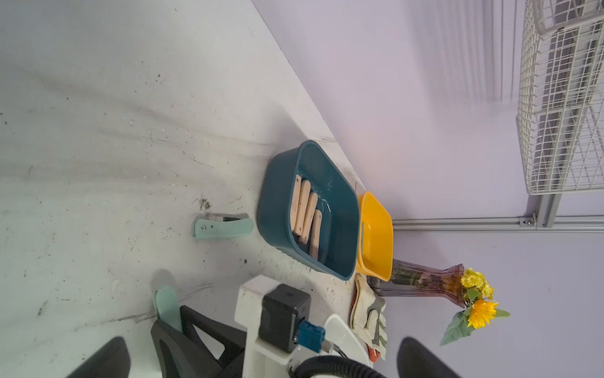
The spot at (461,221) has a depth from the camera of 888 mm.
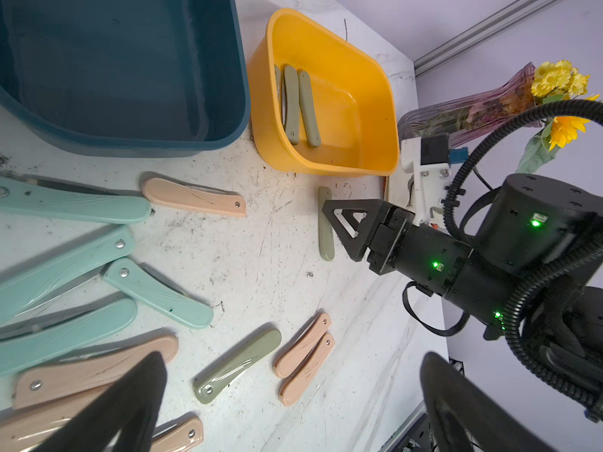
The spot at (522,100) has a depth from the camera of 401 mm.
